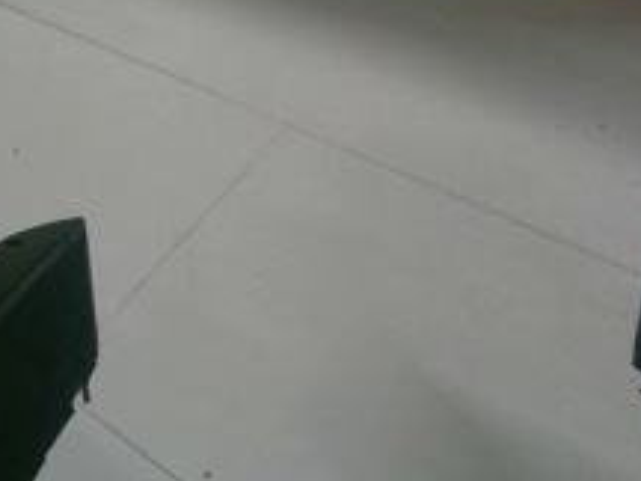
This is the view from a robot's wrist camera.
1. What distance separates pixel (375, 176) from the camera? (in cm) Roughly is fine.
around 18 centimetres
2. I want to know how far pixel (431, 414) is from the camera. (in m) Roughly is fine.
around 0.14 metres
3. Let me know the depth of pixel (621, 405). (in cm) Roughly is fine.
around 14 centimetres
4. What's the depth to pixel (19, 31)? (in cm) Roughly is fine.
around 22 centimetres
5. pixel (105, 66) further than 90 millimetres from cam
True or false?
true
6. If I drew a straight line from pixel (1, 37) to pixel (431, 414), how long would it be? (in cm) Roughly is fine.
around 19 centimetres
